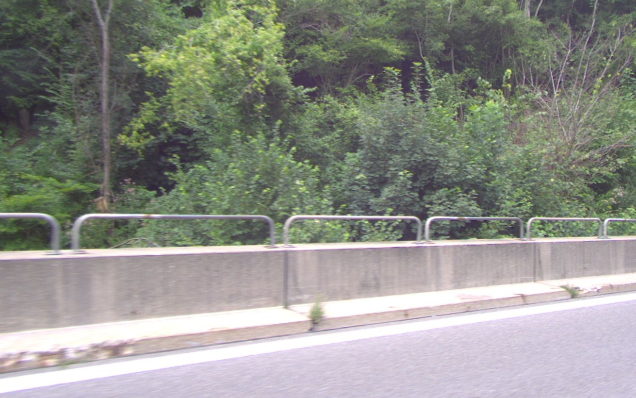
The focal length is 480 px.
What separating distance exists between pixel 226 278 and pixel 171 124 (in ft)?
39.6

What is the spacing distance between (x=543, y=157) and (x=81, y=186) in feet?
44.5

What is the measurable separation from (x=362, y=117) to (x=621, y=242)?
689cm

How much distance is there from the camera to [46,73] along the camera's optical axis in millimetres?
19630

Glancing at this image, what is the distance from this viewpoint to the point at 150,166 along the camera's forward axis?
16737 millimetres

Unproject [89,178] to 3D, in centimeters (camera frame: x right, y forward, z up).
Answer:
(-741, 1543, 64)

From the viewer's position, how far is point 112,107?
14.8 m

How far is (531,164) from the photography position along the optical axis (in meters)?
13.8

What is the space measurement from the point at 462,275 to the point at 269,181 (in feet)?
16.3

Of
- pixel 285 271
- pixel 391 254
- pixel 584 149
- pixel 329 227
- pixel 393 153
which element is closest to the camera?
pixel 285 271

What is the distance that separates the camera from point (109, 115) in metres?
15.1

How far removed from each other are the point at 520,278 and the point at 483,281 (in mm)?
849

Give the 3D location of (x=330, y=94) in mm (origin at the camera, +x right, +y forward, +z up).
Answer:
(502, 19641, 4123)

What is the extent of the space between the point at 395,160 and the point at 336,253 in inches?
279

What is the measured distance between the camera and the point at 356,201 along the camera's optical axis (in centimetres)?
1306

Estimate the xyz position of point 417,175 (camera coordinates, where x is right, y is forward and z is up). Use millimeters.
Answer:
(2728, 13148, 601)

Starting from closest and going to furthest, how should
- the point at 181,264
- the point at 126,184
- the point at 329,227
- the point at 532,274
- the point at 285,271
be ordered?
the point at 181,264
the point at 285,271
the point at 532,274
the point at 329,227
the point at 126,184

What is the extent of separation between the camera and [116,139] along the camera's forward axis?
15.5 metres

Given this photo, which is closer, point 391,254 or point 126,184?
point 391,254

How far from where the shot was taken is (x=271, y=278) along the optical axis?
6.01 m

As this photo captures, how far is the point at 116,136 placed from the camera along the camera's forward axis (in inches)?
602

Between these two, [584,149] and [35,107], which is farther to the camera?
[35,107]
